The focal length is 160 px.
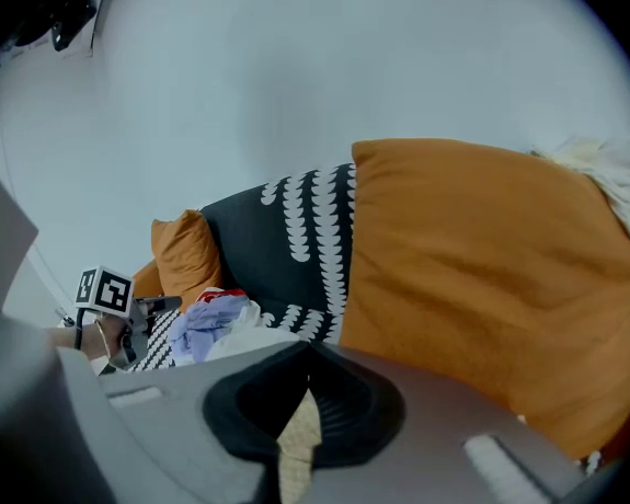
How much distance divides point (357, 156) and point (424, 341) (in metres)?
0.204

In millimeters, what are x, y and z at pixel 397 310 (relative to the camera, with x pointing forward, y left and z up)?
(119, -65, -46)

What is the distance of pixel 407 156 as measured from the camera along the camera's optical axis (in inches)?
5.29

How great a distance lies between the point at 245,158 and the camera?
0.365 metres

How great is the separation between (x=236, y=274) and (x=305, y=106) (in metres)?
0.475

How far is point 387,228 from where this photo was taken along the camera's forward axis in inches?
5.41

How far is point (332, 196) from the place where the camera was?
264 mm

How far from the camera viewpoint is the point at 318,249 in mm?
307

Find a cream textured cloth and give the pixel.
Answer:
[296, 446]

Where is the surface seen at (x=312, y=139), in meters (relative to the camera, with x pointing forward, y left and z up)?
(0.283, 0.003, 0.214)

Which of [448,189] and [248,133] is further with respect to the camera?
[248,133]

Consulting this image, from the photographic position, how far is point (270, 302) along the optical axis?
452 mm

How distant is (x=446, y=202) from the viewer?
4.30 inches

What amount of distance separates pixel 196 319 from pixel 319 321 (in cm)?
30.4

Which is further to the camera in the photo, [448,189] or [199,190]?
[199,190]

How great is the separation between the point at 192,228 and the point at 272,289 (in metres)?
0.278

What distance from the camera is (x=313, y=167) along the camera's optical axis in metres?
0.315
